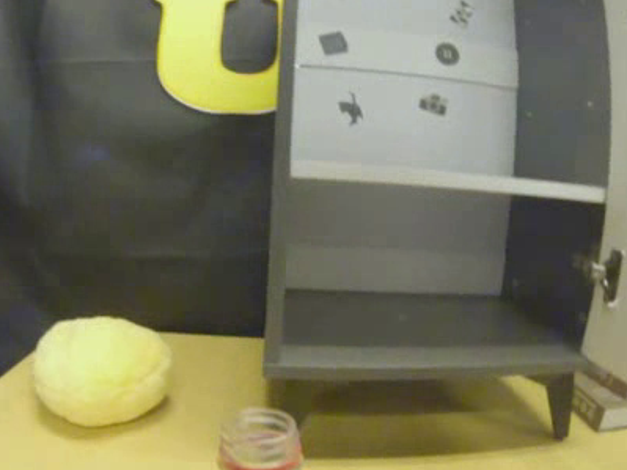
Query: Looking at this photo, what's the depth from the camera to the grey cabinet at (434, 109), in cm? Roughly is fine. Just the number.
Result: 73
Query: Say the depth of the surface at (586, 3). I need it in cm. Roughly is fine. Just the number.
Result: 50
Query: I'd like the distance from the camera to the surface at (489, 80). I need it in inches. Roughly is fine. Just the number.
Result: 29
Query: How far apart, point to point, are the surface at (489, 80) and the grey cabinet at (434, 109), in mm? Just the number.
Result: 112
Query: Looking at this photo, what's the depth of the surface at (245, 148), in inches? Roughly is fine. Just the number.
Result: 33
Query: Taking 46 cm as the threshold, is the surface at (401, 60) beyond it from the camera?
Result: Yes
